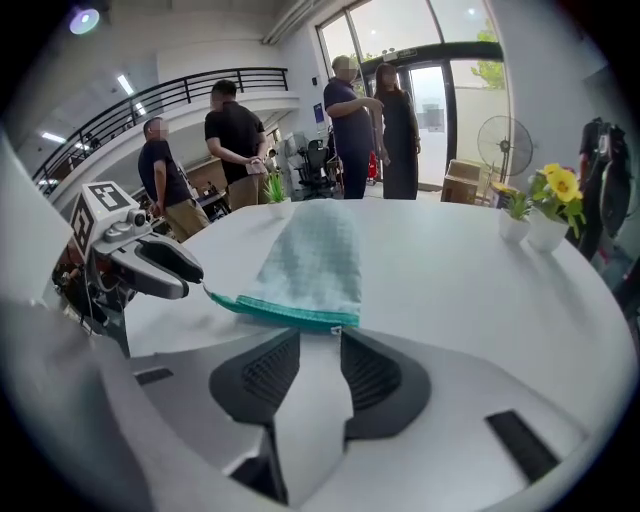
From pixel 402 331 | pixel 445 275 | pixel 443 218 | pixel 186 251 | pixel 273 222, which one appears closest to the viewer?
pixel 402 331

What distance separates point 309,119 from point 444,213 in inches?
172.12

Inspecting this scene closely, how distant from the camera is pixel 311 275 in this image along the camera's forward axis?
165 millimetres

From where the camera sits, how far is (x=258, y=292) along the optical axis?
16.5cm

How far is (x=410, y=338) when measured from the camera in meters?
0.11

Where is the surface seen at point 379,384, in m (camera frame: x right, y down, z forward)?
(0.032, 0.071, 0.062)

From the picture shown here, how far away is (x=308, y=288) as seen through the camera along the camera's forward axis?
6.23 inches

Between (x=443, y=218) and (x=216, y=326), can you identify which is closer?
(x=216, y=326)

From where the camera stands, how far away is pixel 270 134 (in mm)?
4159

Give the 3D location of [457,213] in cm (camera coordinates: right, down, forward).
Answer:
(32.1, -9.1, 27.4)

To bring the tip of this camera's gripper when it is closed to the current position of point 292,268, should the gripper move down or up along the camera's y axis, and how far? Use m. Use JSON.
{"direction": "up", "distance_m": 0.034}

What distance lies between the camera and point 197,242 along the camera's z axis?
0.42 metres

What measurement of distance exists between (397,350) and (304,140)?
462.3 cm

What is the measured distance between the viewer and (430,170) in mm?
2256

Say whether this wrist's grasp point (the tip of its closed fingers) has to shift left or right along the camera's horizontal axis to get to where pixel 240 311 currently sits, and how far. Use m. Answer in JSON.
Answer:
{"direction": "left", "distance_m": 0.084}

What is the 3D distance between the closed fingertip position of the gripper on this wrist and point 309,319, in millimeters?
29

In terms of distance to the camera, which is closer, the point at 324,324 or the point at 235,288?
the point at 324,324

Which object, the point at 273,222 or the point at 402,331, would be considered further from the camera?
the point at 273,222

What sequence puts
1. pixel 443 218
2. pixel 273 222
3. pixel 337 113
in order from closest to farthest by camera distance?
pixel 443 218, pixel 273 222, pixel 337 113

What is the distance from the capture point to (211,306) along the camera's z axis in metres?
0.19

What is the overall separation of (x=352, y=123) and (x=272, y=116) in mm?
4349

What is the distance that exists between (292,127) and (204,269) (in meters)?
4.95

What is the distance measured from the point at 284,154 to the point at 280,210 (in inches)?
170.32

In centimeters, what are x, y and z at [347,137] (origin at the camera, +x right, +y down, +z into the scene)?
(22.6, -95.3, 105.8)

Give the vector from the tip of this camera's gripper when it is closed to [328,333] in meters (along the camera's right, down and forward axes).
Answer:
(0.015, 0.025, 0.027)

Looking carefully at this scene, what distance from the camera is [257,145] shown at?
98.7 cm

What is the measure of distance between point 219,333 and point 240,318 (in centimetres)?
3.3
